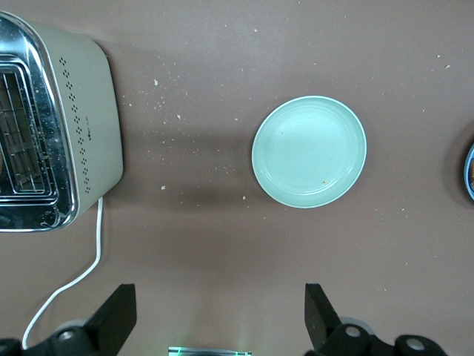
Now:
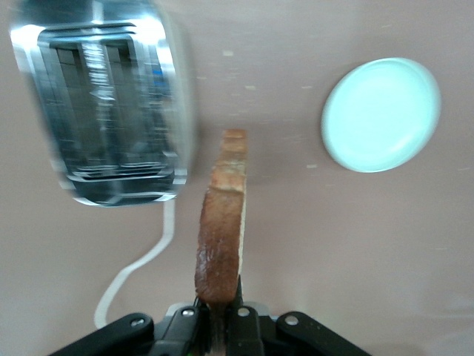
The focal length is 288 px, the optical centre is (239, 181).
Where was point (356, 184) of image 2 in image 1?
[290, 218]
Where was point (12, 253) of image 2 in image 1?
out of view
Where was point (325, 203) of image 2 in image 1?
[259, 236]
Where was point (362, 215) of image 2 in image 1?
[298, 250]
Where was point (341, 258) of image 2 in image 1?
[278, 292]
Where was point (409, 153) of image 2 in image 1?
[342, 190]
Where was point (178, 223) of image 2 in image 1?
[108, 246]
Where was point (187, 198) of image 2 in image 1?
[118, 221]
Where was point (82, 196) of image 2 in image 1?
out of view
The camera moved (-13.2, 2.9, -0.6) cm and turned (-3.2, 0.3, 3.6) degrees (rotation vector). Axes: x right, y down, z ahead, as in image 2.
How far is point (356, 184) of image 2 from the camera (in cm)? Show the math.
Match in image 1: (290, 218)
Lens distortion: small
With the camera's turn undone = (290, 218) rotated by (3.2, -0.3, -3.6) degrees = (290, 199)
Disparity in x = 290 − 356 = -66 px
Pixels from centre = 290 − 239 = 51 px
Depth = (focal length × move right − pixels from centre × move ahead) ÷ disparity = (288 × (-13.2) − 51 × (-0.6)) ÷ (-66) = (-3801.6 − (-30.6)) ÷ (-66) = -3771 ÷ (-66) = 57.1 cm
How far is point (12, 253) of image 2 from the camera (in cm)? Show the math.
Match in image 1: out of view, so can't triangulate
Estimated depth ≈ 59.6 cm
